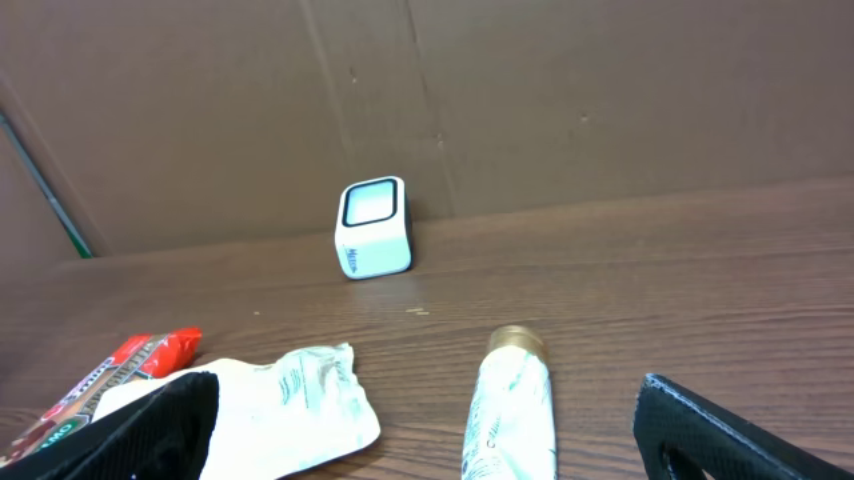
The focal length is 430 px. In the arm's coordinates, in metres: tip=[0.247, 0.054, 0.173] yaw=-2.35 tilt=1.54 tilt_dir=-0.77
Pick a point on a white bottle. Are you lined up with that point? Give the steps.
White bottle: at (509, 446)
Going straight down, the gripper lands: below the picture
Offset right in the picture ≈ 0.015 m
Offset up in the picture ≈ 0.095 m
Picture right, in the arm's axes = (cos(yaw), sin(yaw)) = (cos(-2.35), sin(-2.35)) = (-0.703, -0.711)
Picture up, in the arm's axes = (-sin(yaw), cos(yaw)) = (0.711, -0.703)
Move = offset right × picture right + offset up × picture up = 0.015 × (-0.703, -0.711) + 0.095 × (0.711, -0.703) = (0.057, -0.077) m
New position = tip + move = (0.247, 0.054) + (0.057, -0.077) = (0.304, -0.023) m
Length of the move = √(0.057² + (-0.077)²) = 0.096 m
Lined up (within 0.02 m)? 0.096 ≥ 0.02, so no
